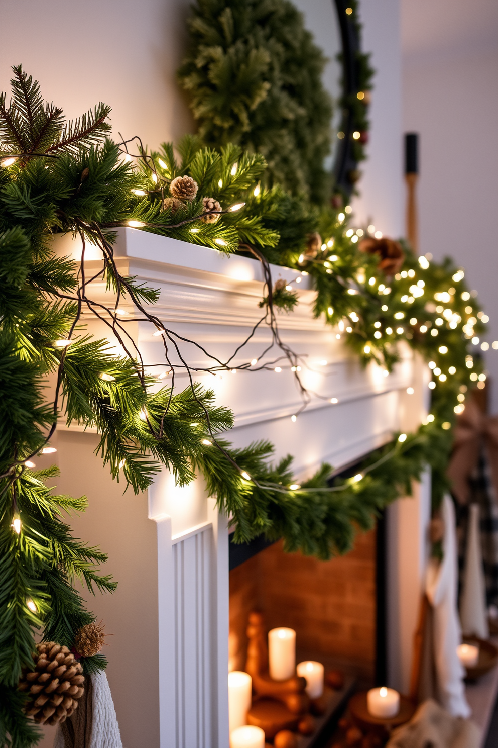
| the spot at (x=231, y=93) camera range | 1.18m |
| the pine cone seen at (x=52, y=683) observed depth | 0.82m |
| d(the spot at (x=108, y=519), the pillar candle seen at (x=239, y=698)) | 0.61m |
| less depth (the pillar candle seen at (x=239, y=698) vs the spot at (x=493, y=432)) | the pillar candle seen at (x=239, y=698) |
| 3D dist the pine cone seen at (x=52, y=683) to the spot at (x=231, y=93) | 0.80m |
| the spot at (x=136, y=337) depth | 0.96m |
